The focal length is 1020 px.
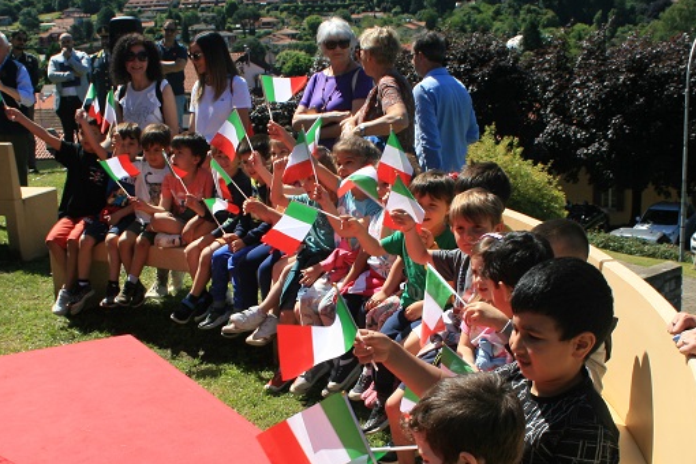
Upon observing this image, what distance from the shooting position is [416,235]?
16.4 ft

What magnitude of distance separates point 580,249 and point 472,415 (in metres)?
1.74

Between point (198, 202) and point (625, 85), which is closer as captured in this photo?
point (198, 202)

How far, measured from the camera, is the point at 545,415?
9.33ft

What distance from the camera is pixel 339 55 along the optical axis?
725 centimetres

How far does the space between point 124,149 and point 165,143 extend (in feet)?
1.28

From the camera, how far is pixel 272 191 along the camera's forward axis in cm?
674

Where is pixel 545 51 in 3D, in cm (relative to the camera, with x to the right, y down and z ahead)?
(820, -748, 4305)

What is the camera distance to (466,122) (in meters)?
6.89

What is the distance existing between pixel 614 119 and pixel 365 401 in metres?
35.6

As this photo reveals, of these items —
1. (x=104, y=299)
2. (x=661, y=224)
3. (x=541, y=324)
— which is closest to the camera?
(x=541, y=324)

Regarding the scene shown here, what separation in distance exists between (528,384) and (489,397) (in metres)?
0.77

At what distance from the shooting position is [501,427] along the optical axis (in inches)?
90.8

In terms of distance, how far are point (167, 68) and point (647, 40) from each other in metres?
35.3

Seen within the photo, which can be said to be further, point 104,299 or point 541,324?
point 104,299

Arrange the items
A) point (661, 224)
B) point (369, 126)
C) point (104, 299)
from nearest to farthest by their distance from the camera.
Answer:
point (369, 126) → point (104, 299) → point (661, 224)

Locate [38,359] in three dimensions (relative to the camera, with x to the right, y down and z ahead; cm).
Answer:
(-190, 78, 625)

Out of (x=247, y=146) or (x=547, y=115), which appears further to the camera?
(x=547, y=115)

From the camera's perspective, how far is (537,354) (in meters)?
2.84

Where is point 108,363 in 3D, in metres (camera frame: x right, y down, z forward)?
(-1.43, 0.79, 6.07)

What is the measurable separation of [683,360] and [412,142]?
13.3 ft

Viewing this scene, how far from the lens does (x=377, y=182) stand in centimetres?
572

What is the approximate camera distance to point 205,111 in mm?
8088
